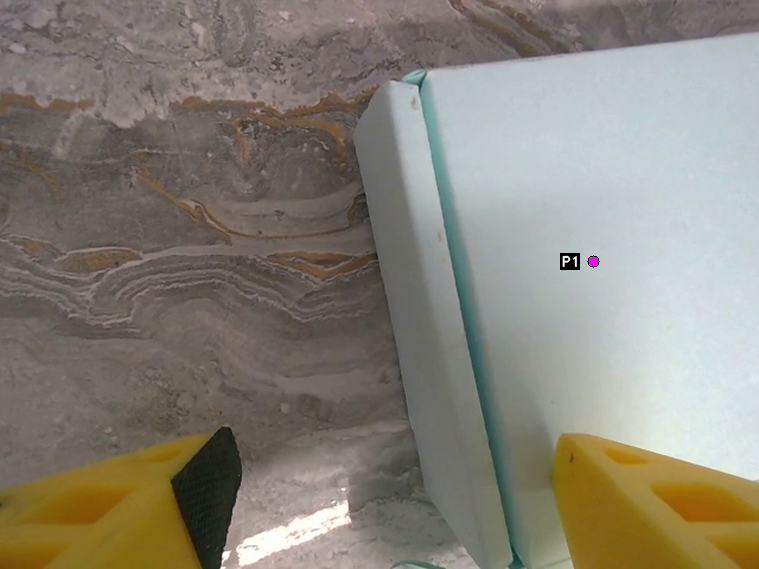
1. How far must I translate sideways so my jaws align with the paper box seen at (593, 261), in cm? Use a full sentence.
The left/right displacement of the paper box seen at (593, 261) relative to the tool tip is 4.2 cm to the right.
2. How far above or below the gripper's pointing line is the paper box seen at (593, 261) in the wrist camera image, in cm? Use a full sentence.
In the gripper's frame, the paper box seen at (593, 261) sits relative to its pointing line, up or down, at 3.4 cm up.
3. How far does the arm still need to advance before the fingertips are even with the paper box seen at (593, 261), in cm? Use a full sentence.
The forward offset of the paper box seen at (593, 261) from the gripper's fingertips along the gripper's axis is 2.2 cm.
